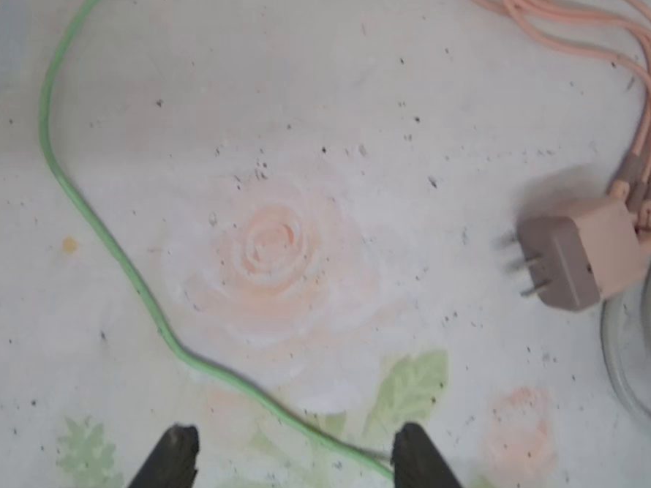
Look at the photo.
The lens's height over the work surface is 22.9 cm.
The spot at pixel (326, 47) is 0.0 cm above the work surface.
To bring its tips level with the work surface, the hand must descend 13.1 cm.
